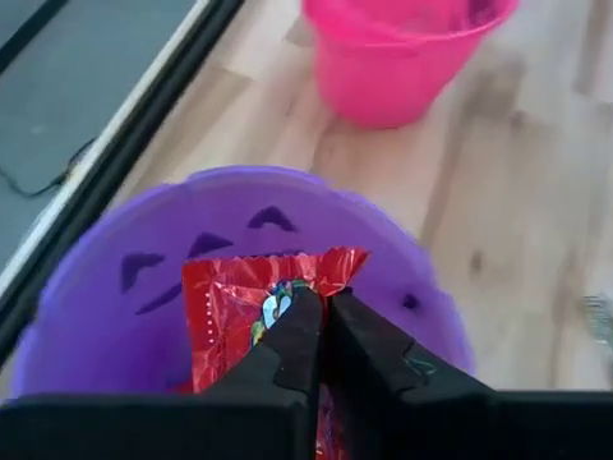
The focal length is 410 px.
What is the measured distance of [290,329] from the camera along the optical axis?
81 mm

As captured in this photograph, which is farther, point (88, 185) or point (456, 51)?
point (88, 185)

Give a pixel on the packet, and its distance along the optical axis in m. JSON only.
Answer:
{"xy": [247, 321], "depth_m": 0.112}

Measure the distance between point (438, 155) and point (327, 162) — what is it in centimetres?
9.5

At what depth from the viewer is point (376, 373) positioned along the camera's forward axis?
0.065 metres

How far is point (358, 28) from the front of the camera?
0.826ft

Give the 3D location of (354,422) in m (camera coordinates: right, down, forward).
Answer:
(0.009, 0.037, 0.079)

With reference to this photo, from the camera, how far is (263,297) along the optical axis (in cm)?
11.2

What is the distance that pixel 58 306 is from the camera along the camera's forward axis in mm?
160

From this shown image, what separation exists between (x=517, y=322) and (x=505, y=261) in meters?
0.046

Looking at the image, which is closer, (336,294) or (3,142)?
(336,294)

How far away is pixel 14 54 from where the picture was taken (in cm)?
139.3

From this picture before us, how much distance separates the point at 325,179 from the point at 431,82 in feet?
0.341

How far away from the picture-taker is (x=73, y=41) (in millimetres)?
1426

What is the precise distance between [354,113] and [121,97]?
1.249m

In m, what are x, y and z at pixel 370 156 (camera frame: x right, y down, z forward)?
(0.053, -0.061, 0.347)

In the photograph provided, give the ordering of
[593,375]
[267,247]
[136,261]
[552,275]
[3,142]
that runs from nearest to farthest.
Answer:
[136,261]
[267,247]
[593,375]
[552,275]
[3,142]

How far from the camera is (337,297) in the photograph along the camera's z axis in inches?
3.94
